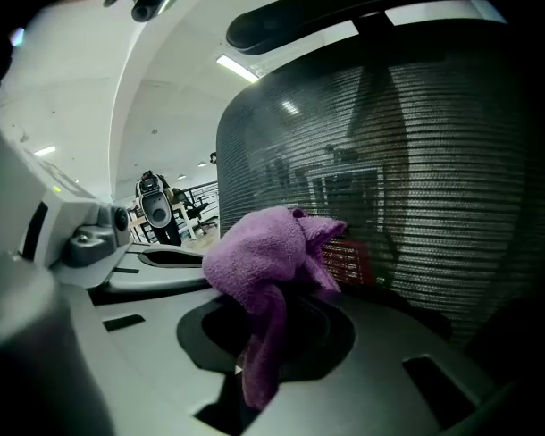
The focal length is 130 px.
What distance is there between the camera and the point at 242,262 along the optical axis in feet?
0.25

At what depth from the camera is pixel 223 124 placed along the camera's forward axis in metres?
0.18

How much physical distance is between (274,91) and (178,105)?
4351 mm

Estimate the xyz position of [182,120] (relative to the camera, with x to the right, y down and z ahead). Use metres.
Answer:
(-2.642, -2.882, 2.980)

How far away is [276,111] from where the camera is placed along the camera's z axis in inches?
4.98

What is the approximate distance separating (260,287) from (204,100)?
452.0 cm

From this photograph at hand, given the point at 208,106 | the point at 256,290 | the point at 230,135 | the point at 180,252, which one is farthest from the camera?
the point at 208,106

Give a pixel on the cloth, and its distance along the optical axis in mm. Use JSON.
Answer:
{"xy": [264, 259], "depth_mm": 79}

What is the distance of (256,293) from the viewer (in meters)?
0.07

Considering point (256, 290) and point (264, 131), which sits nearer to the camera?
point (256, 290)

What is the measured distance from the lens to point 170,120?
8.956ft

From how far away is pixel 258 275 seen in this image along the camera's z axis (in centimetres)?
7.4

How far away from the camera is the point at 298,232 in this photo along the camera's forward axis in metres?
0.09

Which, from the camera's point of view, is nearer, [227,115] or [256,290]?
[256,290]

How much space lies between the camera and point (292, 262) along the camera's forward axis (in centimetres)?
8.4

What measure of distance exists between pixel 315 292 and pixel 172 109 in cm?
457.0

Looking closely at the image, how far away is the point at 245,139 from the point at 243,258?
0.14 m

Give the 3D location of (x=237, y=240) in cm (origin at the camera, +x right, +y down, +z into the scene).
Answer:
(-2.3, 1.5, 8.4)
